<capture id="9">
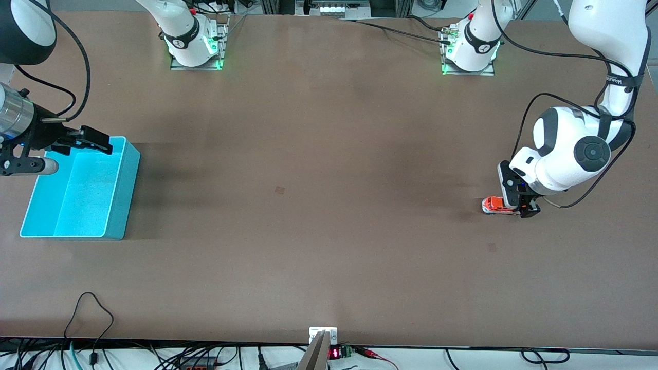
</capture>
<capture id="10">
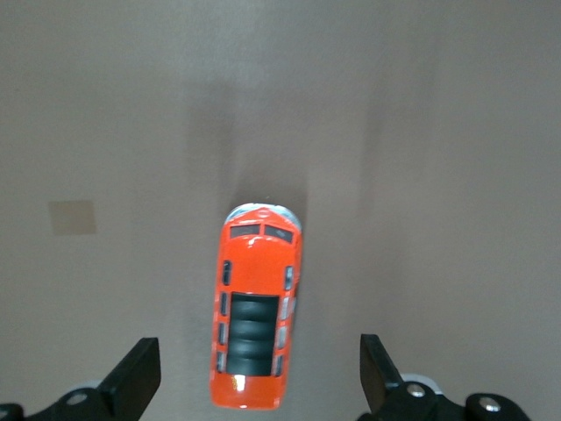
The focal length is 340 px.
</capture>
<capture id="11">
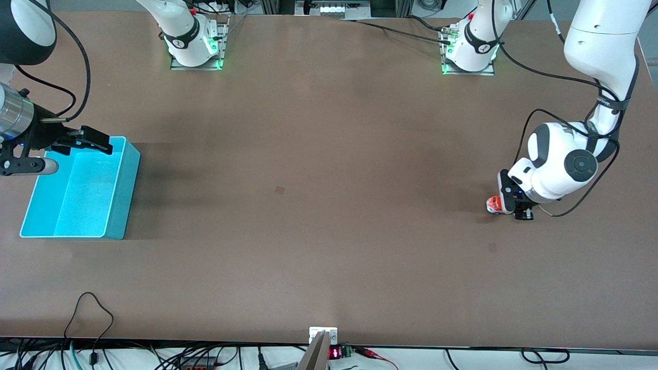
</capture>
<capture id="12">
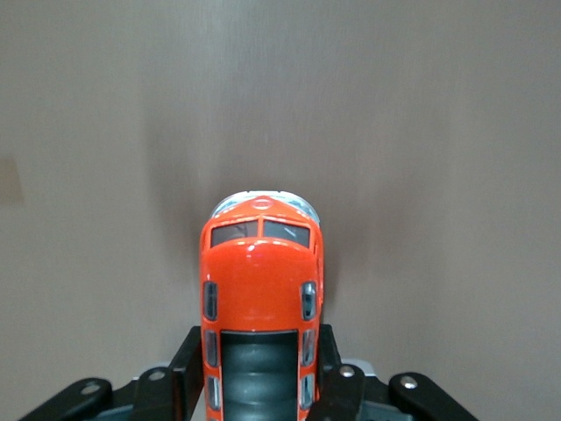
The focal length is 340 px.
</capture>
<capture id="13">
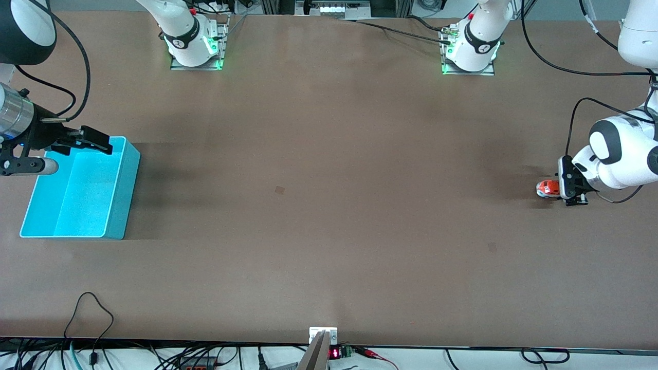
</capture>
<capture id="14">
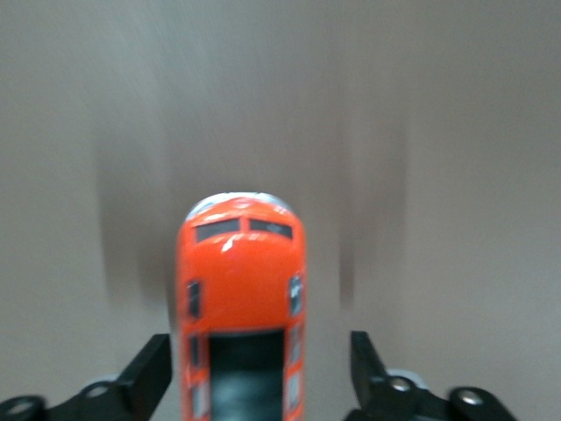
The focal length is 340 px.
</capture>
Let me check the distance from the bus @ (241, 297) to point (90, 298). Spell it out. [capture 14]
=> three inches
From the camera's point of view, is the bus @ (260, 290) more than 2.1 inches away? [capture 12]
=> yes
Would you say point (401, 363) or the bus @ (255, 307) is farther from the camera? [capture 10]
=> point (401, 363)
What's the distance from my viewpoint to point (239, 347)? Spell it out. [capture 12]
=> five inches
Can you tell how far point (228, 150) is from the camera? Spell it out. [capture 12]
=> six inches
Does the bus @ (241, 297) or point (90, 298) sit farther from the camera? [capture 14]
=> point (90, 298)
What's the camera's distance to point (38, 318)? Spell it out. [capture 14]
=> six inches
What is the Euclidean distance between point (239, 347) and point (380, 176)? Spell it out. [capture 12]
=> four inches
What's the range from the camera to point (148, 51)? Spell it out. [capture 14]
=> six inches
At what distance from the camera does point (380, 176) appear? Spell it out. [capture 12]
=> six inches
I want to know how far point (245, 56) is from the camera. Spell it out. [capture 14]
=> six inches
